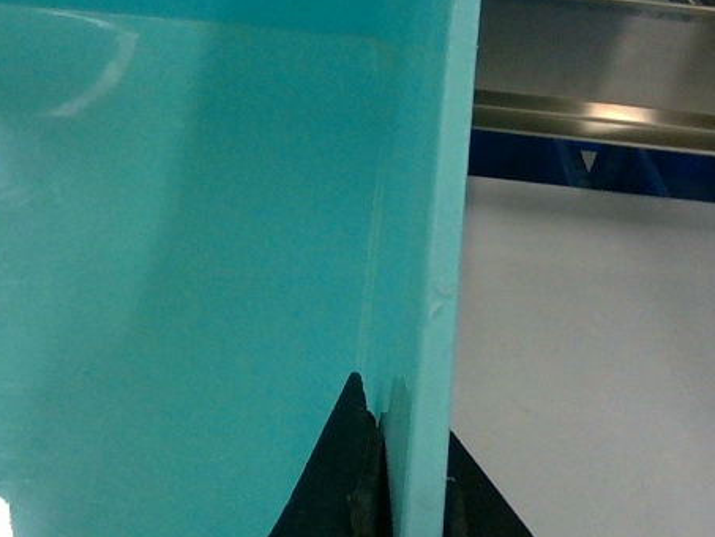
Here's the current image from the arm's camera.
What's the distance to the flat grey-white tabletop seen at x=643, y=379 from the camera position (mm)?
415 mm
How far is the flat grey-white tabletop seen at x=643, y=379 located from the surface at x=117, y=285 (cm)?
35.2 cm
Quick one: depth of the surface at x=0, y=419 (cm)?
16.5 cm
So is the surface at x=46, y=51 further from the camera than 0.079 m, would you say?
yes
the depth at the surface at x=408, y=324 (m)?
0.086 m
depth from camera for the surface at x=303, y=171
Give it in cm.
18.7 cm
